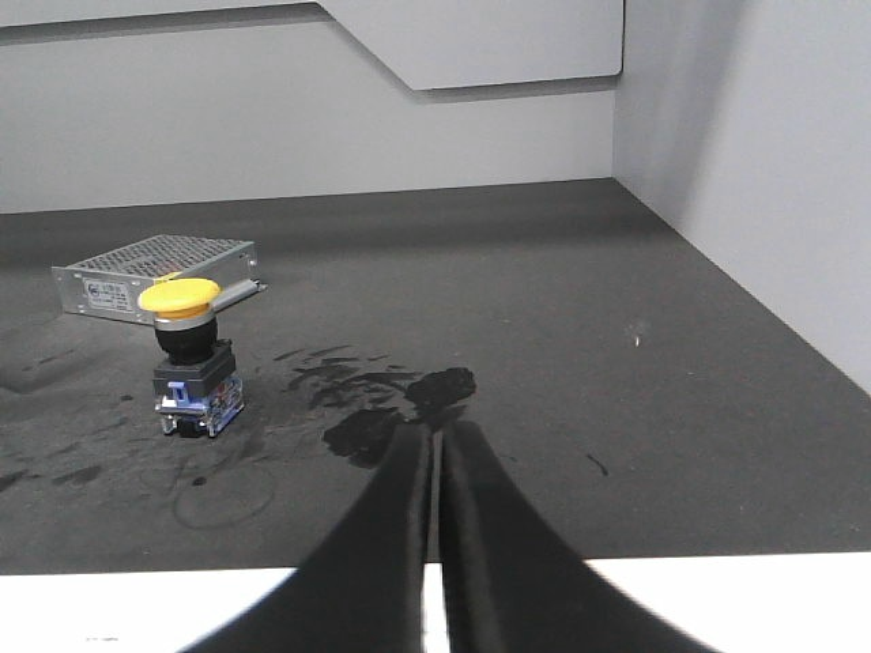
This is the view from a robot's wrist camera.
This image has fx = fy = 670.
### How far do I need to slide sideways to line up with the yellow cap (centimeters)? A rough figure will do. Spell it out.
twelve centimetres left

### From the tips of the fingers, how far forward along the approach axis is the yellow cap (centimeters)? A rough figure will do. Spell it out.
twenty-one centimetres

